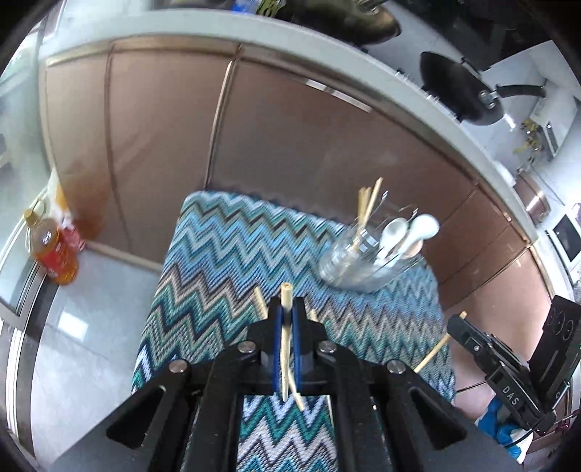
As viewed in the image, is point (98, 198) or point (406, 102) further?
point (98, 198)

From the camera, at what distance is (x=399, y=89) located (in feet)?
0.83

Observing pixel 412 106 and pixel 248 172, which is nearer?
pixel 412 106

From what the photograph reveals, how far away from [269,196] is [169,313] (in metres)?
0.30

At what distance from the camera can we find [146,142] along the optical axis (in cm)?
34.5

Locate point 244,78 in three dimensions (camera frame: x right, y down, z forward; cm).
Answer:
(-6.5, -25.4, 26.7)

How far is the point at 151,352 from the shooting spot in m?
0.22

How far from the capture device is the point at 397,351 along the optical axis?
342mm

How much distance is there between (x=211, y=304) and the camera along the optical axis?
0.954ft

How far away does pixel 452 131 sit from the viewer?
0.934ft

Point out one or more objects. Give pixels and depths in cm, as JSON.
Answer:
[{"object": "zigzag-knit counter", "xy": [225, 254], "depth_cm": 34.8}]

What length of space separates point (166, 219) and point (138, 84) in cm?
34.4

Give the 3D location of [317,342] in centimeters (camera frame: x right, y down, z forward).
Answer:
(1.2, 3.9, 8.2)

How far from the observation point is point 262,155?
14.93 inches

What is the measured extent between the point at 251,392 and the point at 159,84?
1.405ft

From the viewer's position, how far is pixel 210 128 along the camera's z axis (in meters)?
0.33

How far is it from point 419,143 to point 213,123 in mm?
372

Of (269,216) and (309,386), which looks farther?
(269,216)
